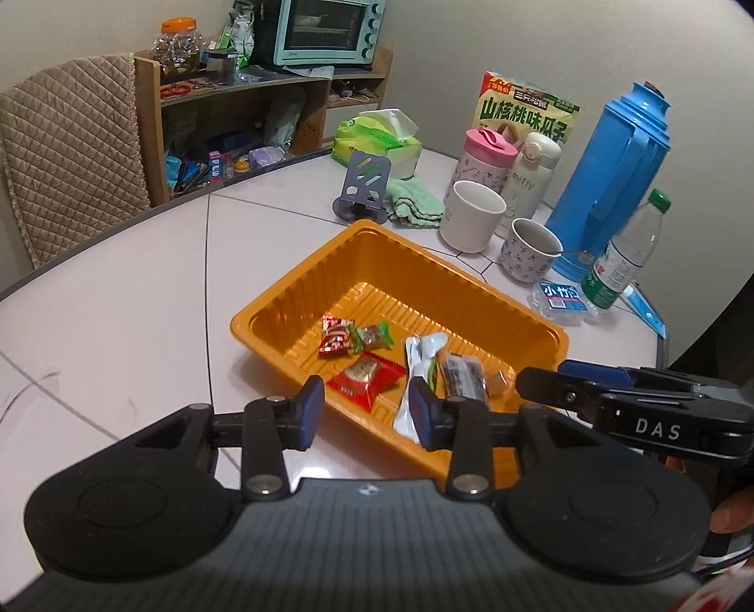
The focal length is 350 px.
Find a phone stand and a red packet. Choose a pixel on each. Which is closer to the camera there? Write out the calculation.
Phone stand: pixel (363, 188), depth ≈ 48.1 cm
Red packet: pixel (365, 379), depth ≈ 29.9 cm
Depths: 29.9 < 48.1
Answer: red packet
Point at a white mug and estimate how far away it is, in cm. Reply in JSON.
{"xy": [471, 217], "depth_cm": 46.1}
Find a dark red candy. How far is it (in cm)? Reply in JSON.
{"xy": [336, 335], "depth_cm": 34.3}
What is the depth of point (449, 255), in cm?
50.5
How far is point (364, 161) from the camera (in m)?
0.48
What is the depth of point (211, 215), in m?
0.46
